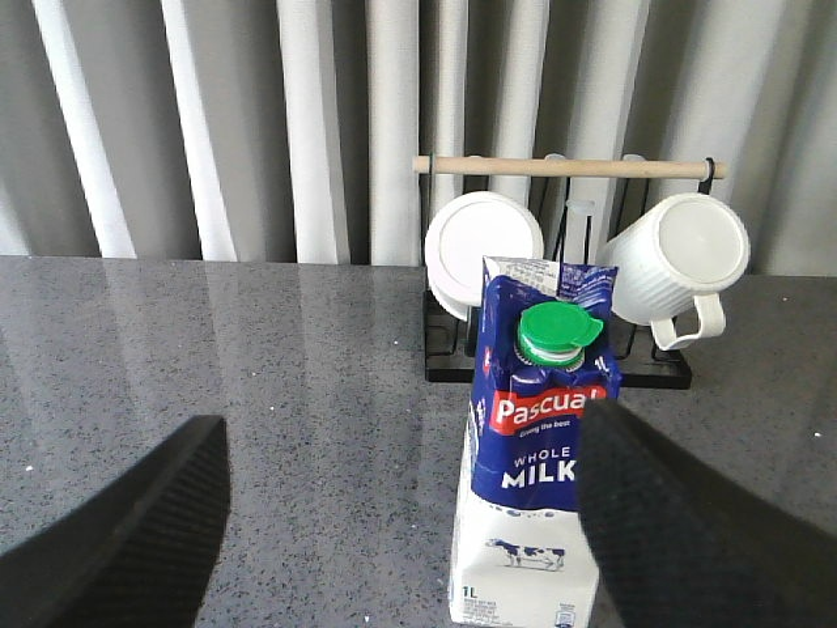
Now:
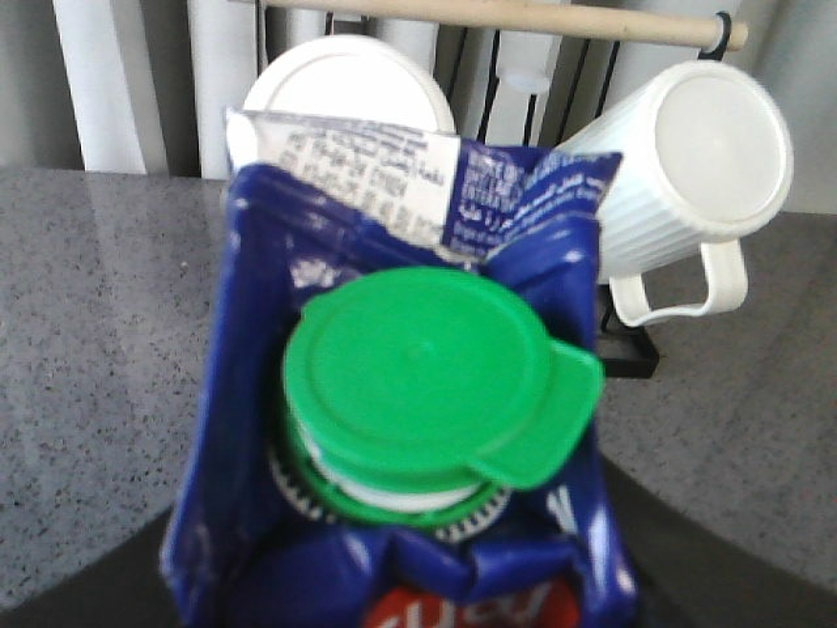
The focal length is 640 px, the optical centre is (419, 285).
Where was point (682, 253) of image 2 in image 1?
[686, 302]
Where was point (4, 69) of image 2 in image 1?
[257, 201]
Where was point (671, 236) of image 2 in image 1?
[674, 292]
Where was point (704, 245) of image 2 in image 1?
[695, 297]
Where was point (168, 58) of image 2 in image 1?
[355, 189]
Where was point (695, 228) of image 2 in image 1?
[686, 287]
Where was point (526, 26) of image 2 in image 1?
[585, 174]
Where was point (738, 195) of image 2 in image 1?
[713, 267]
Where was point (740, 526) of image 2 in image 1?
[739, 476]
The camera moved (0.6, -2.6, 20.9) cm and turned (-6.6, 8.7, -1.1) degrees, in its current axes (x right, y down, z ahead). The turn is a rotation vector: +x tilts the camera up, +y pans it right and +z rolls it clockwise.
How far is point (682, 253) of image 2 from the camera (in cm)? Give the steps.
Match in image 1: (686, 302)
Lens distortion: small
With the camera's turn undone = (686, 302) rotated by (6.6, -8.7, 1.1) degrees = (579, 233)
Shift in x = 579 - 682 = -103 px
Pixels from centre = 579 - 419 = 160 px
Depth = (focal length * move right - pixels from centre * move ahead) / shift = (640 * 0.6 - 160 * 20.9) / (-103) = (384 - 3344) / (-103) = -2960 / (-103) = 28.7 cm
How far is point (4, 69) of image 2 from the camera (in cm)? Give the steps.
Match in image 1: (257, 201)
Lens distortion: small
With the camera's turn undone = (257, 201) rotated by (6.6, -8.7, 1.1) degrees = (146, 113)
Shift in x = 146 - 4 = 142 px
Pixels from centre = 146 - 419 = -273 px
Depth = (focal length * move right - pixels from centre * move ahead) / shift = (640 * 0.6 - (-273) * 20.9) / 142 = (384 - (-5705.7)) / 142 = 6089.7 / 142 = 42.9 cm
